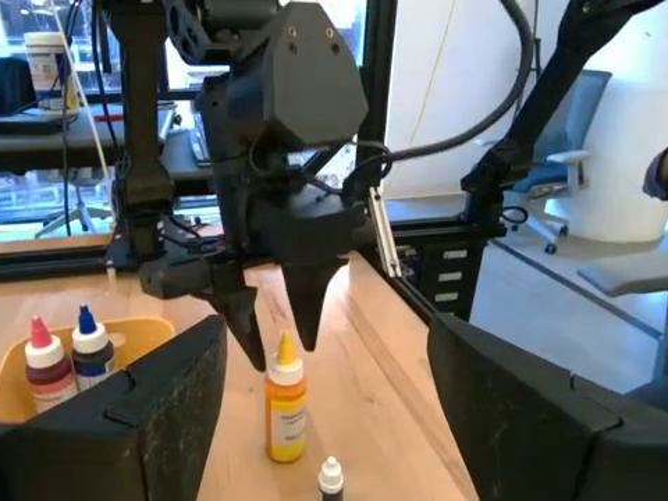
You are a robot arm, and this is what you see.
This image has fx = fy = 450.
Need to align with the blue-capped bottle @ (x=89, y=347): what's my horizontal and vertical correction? Left by 16.6 cm, down by 14.6 cm
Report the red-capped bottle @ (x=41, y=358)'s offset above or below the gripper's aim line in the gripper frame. Down by 14.1 cm
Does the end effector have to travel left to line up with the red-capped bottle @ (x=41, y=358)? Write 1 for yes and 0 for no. 1
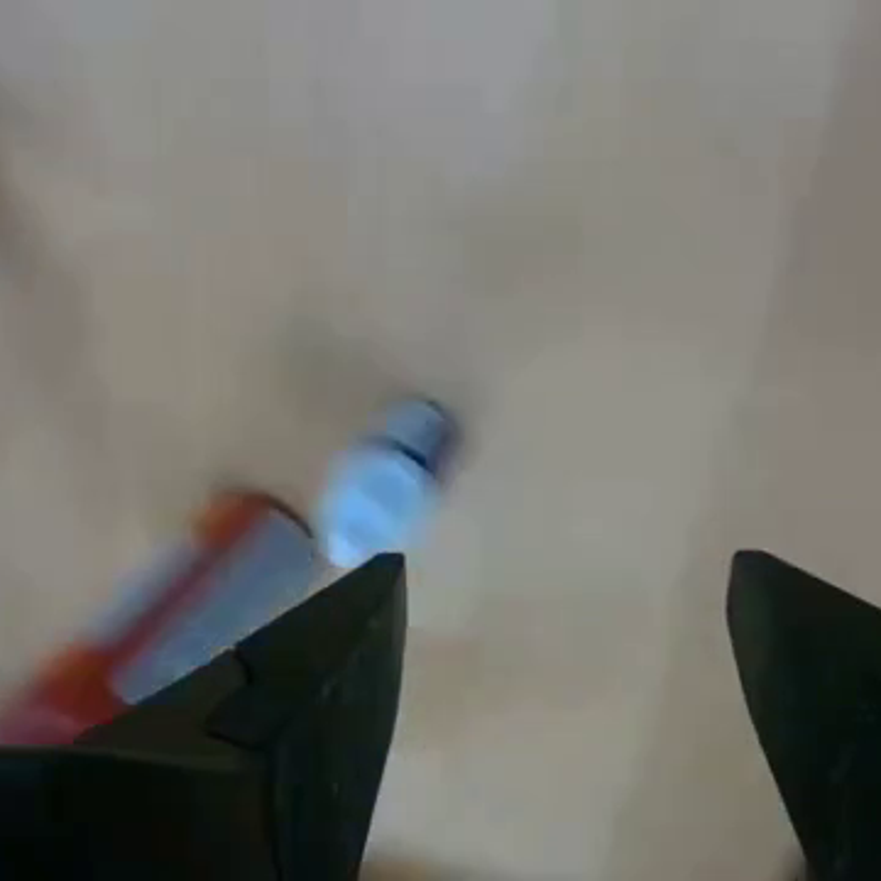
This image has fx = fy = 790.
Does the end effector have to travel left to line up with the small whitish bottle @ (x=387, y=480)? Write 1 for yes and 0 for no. 1
